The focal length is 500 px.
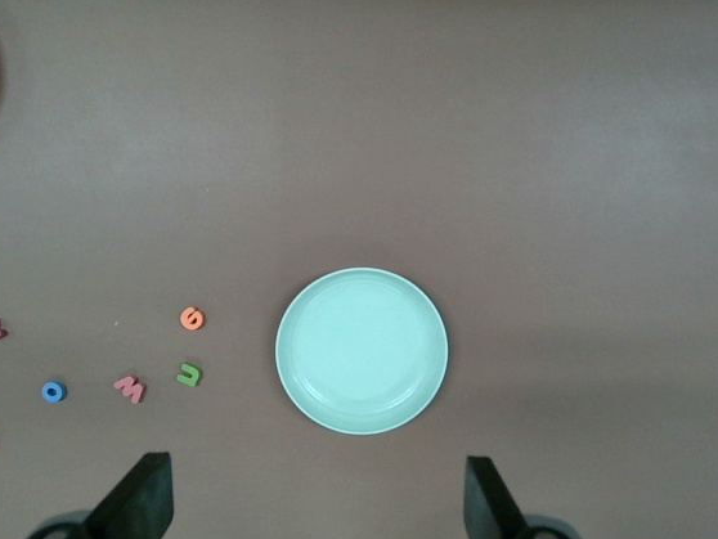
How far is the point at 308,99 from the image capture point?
0.566m

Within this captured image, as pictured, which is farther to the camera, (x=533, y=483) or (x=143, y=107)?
(x=533, y=483)

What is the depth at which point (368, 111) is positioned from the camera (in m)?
0.567

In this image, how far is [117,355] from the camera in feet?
1.967

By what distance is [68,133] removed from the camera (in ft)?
1.876

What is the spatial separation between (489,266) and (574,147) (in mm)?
165

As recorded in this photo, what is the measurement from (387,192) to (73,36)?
1.292ft

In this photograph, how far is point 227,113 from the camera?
0.569m

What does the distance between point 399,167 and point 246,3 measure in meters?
0.248

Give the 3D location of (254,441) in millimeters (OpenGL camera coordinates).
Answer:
(-130, -215, -610)

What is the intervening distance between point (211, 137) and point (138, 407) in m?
0.340

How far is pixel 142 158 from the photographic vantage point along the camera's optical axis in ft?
1.885

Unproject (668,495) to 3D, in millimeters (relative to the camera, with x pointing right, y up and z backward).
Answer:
(389, -285, -613)

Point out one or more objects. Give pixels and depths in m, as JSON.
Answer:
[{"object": "green plate", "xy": [362, 350], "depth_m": 0.591}]

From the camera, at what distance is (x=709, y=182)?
574 mm

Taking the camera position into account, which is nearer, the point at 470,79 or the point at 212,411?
the point at 470,79

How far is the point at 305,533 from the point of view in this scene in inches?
24.52

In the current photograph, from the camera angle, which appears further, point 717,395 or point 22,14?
point 717,395
